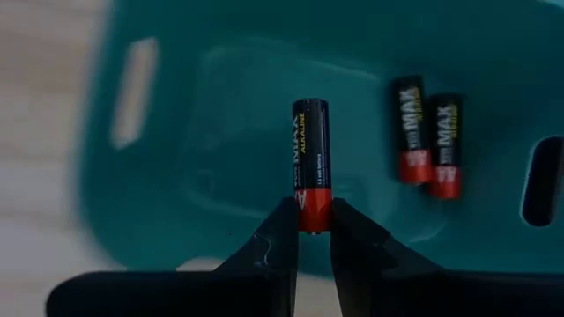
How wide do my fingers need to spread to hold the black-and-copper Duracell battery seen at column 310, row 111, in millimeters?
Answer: 12
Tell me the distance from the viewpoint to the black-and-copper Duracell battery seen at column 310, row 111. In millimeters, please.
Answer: 97
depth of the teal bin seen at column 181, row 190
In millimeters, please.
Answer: 135
